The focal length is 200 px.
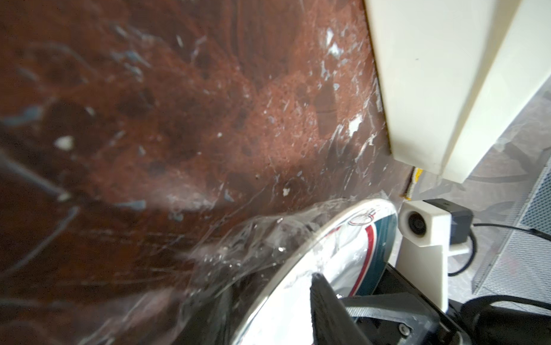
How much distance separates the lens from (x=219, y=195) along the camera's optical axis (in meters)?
0.076

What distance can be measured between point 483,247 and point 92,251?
0.802 m

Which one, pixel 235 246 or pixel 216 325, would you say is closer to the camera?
pixel 216 325

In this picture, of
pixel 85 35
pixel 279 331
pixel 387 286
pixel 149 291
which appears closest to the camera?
pixel 85 35

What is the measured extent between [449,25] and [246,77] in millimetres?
94

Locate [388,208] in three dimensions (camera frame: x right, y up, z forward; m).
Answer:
(0.087, -0.026, 0.157)

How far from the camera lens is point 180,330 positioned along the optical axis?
0.086m

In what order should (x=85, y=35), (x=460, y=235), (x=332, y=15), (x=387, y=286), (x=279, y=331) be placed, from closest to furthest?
(x=85, y=35)
(x=332, y=15)
(x=279, y=331)
(x=460, y=235)
(x=387, y=286)

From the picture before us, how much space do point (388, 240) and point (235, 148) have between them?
17.5cm

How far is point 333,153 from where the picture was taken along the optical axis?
0.139 meters

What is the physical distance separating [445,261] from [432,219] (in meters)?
0.040

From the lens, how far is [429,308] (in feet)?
0.570

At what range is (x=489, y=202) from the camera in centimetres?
55.2

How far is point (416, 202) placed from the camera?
189 mm

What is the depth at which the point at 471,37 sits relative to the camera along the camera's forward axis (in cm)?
8.9

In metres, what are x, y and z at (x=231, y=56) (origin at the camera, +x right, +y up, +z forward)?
(-0.014, 0.034, 0.061)

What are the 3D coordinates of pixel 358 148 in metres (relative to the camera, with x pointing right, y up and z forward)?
(0.070, 0.019, 0.173)

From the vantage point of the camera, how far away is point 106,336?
6.2 centimetres

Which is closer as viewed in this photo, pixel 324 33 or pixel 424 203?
pixel 324 33

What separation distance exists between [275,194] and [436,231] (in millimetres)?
151

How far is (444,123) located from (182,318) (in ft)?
0.660

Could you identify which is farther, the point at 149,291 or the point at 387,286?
the point at 387,286

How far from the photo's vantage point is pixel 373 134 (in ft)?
0.619
